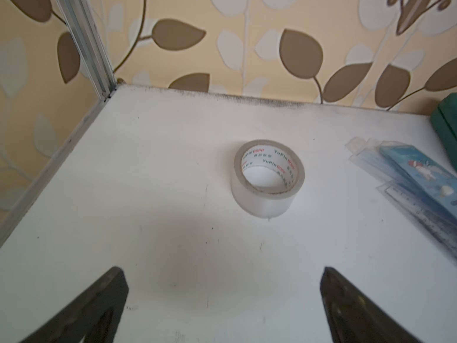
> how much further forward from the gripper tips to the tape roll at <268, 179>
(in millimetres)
About 210 mm along the axis.
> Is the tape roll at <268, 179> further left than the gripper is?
No
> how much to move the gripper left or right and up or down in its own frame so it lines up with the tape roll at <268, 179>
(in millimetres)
The gripper should go 72 mm to the right and 72 mm down.
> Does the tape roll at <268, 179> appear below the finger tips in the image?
No.
